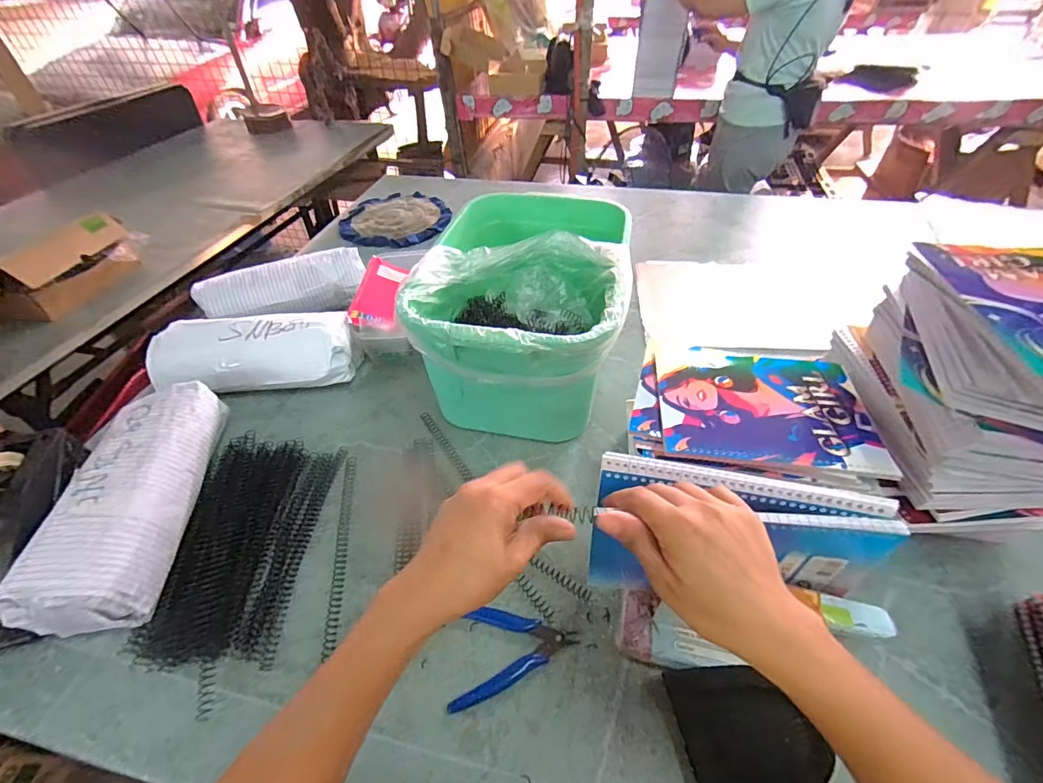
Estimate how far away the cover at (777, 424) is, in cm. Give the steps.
Edges: (656, 357), (901, 477)
Real size ≈ 27.3 cm
Apparent size = √((901 - 656)² + (477 - 357)²) = 273 px
Focal length ≈ 440 px
Distance from the camera = focal length · real size / apparent size = 440 · 27.3 / 273 = 44.0 cm
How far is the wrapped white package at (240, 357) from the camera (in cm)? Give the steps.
Edges: (145, 365), (361, 352)
Real size ≈ 30.9 cm
Apparent size = √((361 - 145)² + (365 - 352)²) = 216 px
Distance from the camera = focal length · real size / apparent size = 440 · 30.9 / 216 = 62.9 cm
